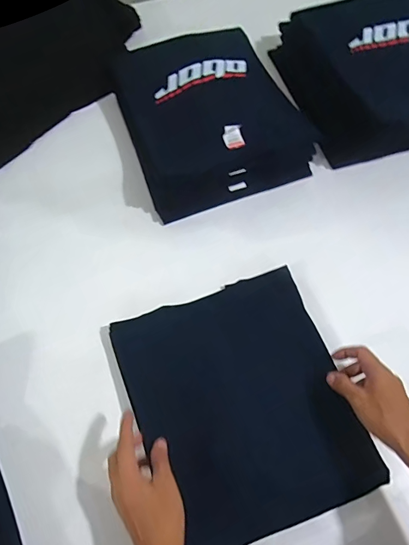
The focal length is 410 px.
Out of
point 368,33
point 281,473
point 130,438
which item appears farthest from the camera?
point 368,33

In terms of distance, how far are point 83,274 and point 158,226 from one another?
0.154m

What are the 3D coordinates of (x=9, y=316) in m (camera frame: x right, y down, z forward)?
(-0.315, 0.071, 0.659)

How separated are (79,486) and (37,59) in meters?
0.809

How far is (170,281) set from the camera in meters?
0.714

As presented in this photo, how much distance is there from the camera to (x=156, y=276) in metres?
0.711

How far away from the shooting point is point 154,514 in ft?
1.446

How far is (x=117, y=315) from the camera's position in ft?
2.248

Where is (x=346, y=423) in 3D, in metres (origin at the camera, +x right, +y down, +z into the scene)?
(0.202, 0.214, 0.580)

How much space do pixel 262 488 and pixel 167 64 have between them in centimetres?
79.9

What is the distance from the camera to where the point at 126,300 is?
2.282 feet

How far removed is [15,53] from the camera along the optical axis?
82.3cm

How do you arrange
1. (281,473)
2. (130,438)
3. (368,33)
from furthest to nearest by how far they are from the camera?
1. (368,33)
2. (281,473)
3. (130,438)

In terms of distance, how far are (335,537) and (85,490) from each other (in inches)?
13.09

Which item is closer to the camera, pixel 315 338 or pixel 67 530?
pixel 67 530

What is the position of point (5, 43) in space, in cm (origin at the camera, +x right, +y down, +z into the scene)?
(-39.4, -45.3, 80.8)

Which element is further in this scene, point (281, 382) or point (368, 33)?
point (368, 33)

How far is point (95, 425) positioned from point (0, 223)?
399 millimetres

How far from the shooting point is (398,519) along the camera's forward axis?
1.756 ft

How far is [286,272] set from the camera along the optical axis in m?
0.660

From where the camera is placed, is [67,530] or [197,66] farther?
[197,66]

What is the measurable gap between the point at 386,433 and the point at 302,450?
0.144 m

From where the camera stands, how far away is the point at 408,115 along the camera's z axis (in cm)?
74.2
